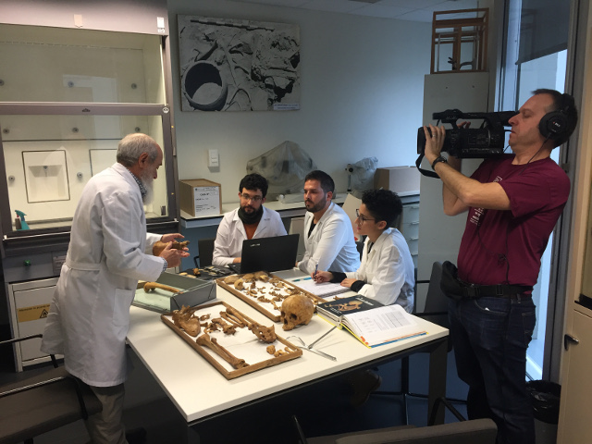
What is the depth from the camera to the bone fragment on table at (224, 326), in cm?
175.0
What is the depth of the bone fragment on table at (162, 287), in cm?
212.9
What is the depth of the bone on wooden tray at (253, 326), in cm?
166.3
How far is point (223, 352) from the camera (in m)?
1.566
